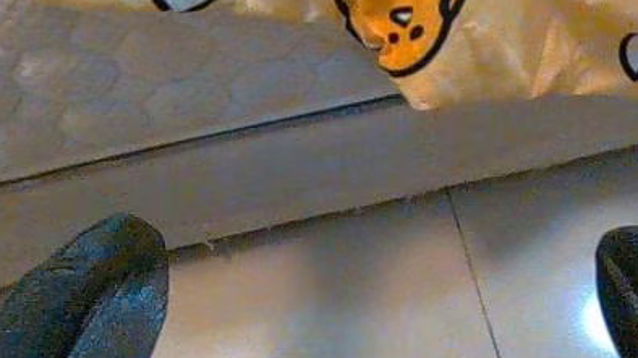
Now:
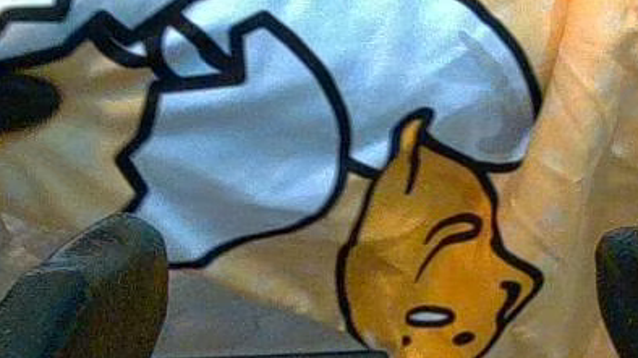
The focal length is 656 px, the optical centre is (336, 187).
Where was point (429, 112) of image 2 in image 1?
out of view
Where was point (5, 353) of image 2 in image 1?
on the gripper
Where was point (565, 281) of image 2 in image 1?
out of view
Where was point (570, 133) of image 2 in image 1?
out of view
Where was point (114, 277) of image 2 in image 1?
on the gripper
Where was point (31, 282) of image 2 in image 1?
on the gripper
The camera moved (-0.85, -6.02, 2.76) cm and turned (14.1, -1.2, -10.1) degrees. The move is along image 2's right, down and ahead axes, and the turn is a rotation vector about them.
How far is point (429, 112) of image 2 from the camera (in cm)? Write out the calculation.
Match in image 1: out of view, so can't triangulate
Estimated depth ≈ 31.5 cm
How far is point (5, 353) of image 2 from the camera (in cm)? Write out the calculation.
Match in image 1: it moves with the camera, so can't triangulate
Estimated depth ≈ 6.4 cm
